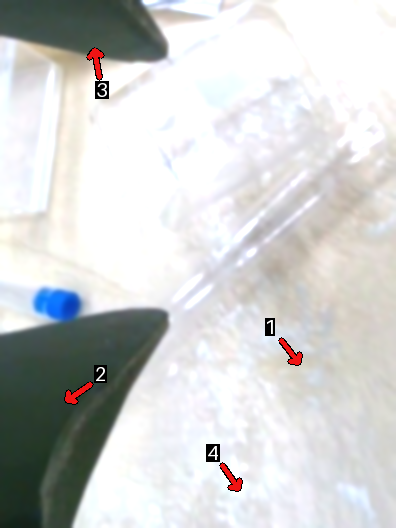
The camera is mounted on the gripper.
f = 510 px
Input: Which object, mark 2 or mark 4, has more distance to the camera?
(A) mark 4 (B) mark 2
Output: A
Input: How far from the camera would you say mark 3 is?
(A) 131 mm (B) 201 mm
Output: A
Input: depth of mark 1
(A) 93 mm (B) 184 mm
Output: B
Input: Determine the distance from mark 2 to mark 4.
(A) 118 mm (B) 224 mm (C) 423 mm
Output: A
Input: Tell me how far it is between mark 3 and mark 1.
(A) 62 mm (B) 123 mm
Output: B
